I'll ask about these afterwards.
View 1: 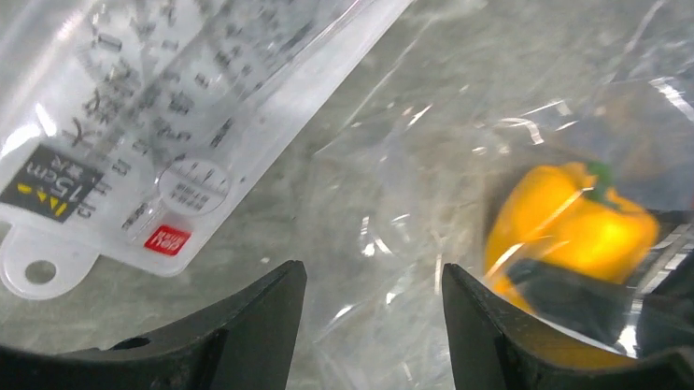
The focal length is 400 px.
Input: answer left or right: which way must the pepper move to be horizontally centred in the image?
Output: left
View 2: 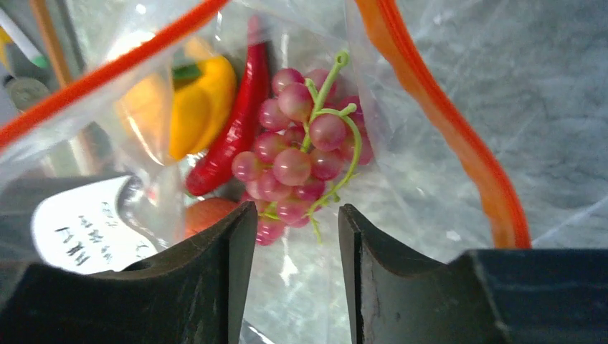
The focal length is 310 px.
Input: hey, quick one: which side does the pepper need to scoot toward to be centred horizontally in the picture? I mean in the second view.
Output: right
